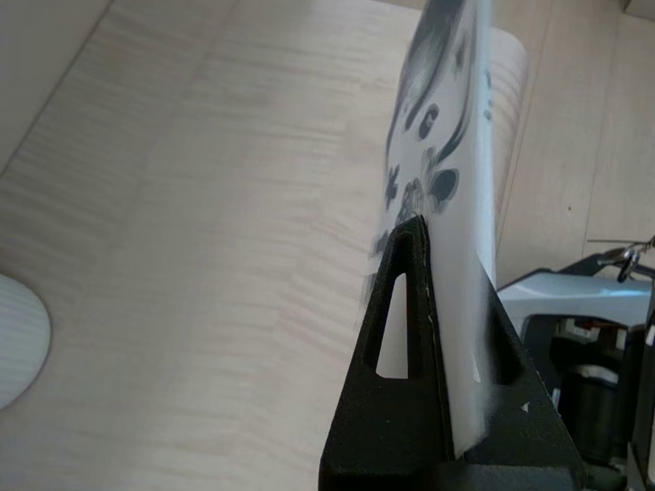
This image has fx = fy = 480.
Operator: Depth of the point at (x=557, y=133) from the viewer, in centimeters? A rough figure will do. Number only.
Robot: 116
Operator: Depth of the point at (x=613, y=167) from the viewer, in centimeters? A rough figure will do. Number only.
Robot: 112
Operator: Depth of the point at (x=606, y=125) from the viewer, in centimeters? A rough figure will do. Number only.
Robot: 116
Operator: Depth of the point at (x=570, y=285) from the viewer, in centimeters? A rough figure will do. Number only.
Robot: 80
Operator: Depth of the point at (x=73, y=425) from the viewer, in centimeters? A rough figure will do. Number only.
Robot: 30
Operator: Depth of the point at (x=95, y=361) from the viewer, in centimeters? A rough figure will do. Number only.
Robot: 32
